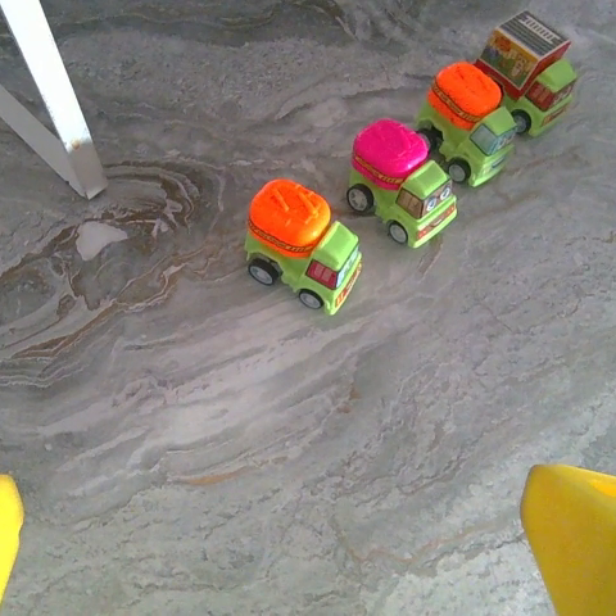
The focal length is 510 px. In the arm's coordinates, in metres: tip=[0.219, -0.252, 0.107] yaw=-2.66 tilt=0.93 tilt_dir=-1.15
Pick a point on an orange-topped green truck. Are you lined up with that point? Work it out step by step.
Orange-topped green truck: pixel (295, 247)
Spot straight below the gripper: (247, 531)
Gap right in the picture ~ 0.016 m
Gap up in the picture ~ 0.095 m
Picture right, in the arm's axes = (cos(yaw), sin(yaw)) = (cos(-2.66), sin(-2.66)) = (-0.886, -0.463)
Picture up, in the arm's axes = (-sin(yaw), cos(yaw)) = (0.463, -0.886)
Move = gap right * picture right + gap up * picture up = 0.016 * (-0.886, -0.463) + 0.095 * (0.463, -0.886) = (0.030, -0.092) m
New position = tip + move = (0.219, -0.252) + (0.030, -0.092) = (0.249, -0.344) m
Distance to move = sqrt(0.030**2 + (-0.092)**2) = 0.097 m
Lined up (within 0.02 m)? 0.097 >= 0.02, so no
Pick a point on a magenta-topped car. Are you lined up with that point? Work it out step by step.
Magenta-topped car: pixel (398, 185)
Spot straight below the gripper: (247, 531)
Gap right in the picture ~ 0.060 m
Gap up in the picture ~ 0.131 m
Picture right, in the arm's axes = (cos(yaw), sin(yaw)) = (cos(-2.66), sin(-2.66)) = (-0.886, -0.463)
Picture up, in the arm's axes = (-sin(yaw), cos(yaw)) = (0.463, -0.886)
Move = gap right * picture right + gap up * picture up = 0.060 * (-0.886, -0.463) + 0.131 * (0.463, -0.886) = (0.007, -0.144) m
New position = tip + move = (0.219, -0.252) + (0.007, -0.144) = (0.226, -0.396) m
Distance to move = sqrt(0.007**2 + (-0.144)**2) = 0.144 m
Lined up (within 0.02 m)? 0.144 >= 0.02, so no
